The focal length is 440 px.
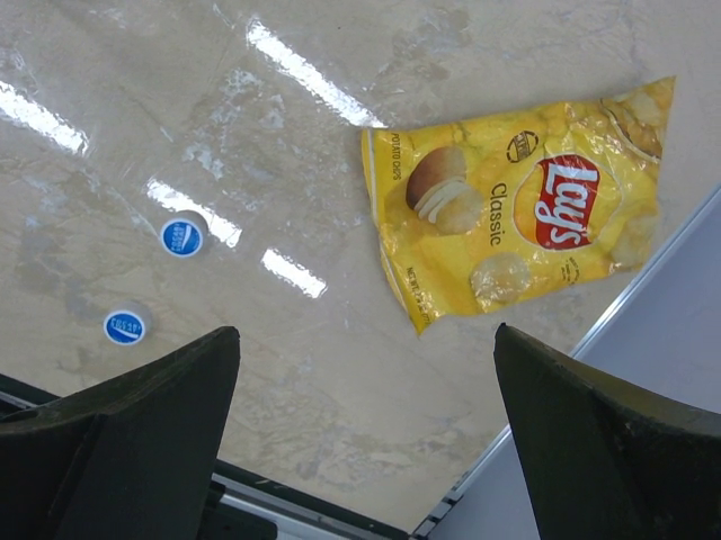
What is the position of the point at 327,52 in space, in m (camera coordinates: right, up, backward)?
(-0.029, 0.154, -0.301)

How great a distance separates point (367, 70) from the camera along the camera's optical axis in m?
0.31

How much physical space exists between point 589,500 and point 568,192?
29.0 cm

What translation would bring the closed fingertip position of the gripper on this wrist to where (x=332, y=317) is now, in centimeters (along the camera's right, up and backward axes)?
(-2.9, -1.6, -22.3)

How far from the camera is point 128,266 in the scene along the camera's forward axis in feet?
1.07

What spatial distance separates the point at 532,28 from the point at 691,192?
0.22m

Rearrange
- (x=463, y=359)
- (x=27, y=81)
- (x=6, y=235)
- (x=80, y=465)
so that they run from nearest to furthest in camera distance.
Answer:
(x=80, y=465), (x=27, y=81), (x=6, y=235), (x=463, y=359)

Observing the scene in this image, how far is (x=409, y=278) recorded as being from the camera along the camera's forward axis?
13.53 inches

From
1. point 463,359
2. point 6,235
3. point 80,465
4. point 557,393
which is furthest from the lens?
point 463,359

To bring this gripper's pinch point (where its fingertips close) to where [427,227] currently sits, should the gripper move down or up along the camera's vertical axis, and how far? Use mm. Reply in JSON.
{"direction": "up", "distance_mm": 56}

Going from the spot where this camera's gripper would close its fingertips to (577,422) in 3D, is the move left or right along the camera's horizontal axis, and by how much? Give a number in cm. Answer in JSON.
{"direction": "right", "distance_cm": 4.3}

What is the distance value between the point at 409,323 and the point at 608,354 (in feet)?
0.73

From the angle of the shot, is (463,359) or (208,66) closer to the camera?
(208,66)

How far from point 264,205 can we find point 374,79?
120 mm

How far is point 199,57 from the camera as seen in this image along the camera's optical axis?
28.8 cm

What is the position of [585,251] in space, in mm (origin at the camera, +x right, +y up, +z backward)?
(179, 21, -365)

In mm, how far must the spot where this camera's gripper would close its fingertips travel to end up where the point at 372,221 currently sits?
209

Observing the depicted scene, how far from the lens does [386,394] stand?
411 mm

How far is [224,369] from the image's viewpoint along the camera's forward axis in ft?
0.44

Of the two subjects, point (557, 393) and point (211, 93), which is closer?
point (557, 393)

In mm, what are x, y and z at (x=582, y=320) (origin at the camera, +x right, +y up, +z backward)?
(205, -42, -424)

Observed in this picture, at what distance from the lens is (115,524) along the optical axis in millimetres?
78

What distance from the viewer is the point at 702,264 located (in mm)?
420

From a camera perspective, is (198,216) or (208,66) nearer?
(208,66)

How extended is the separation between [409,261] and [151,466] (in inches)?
10.55

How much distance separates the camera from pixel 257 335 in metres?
0.36

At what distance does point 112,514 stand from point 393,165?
0.26 meters
